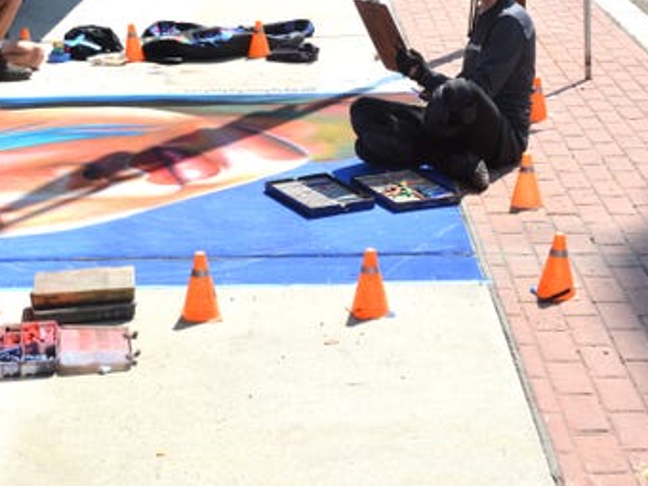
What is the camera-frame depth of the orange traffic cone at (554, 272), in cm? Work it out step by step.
Opposite edges: (564, 234), (540, 303)
True size across the view ~ 29.4 cm
Size in the image = sqrt((564 - 540)**2 + (303 - 234)**2) = 73 px
Focal length ~ 1400 px
Distance from the camera = focal length * true size / size in the image = 1400 * 29.4 / 73 = 563.8 cm
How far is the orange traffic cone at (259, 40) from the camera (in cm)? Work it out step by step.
Opposite edges: (261, 22), (252, 59)
True size across the view ~ 28.0 cm
Size in the image = sqrt((261 - 252)**2 + (59 - 22)**2) = 38 px
Distance from the camera = focal length * true size / size in the image = 1400 * 28.0 / 38 = 1031.6 cm
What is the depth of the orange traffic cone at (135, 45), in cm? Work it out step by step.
Opposite edges: (132, 23), (135, 62)
True size across the view ~ 28.4 cm
Size in the image = sqrt((135 - 132)**2 + (62 - 23)**2) = 39 px
Distance from the camera = focal length * true size / size in the image = 1400 * 28.4 / 39 = 1019.5 cm
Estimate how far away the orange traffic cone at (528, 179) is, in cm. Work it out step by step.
Opposite edges: (526, 153), (526, 211)
True size across the view ~ 28.4 cm
Size in the image = 211 - 153 = 58 px
Distance from the camera = focal length * true size / size in the image = 1400 * 28.4 / 58 = 685.5 cm
